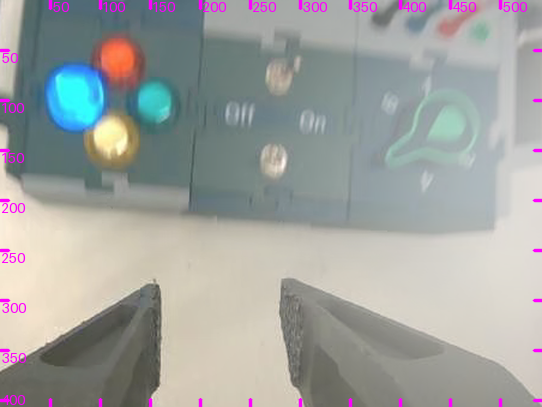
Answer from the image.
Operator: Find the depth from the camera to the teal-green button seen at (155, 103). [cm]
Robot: 30.1
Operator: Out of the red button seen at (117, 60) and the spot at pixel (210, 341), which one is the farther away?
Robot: spot at pixel (210, 341)
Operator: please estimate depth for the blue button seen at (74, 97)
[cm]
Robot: 29.0
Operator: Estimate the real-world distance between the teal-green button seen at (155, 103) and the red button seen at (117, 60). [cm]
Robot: 3.3
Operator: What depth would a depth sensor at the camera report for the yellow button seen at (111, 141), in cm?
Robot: 29.3
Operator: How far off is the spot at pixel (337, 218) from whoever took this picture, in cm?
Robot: 33.4
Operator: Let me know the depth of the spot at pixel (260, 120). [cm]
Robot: 32.6
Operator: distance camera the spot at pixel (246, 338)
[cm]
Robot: 39.9
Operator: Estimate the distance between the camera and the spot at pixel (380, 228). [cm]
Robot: 36.9
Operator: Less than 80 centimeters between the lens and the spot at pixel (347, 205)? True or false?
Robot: true
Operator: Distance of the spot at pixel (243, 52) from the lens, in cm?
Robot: 32.7
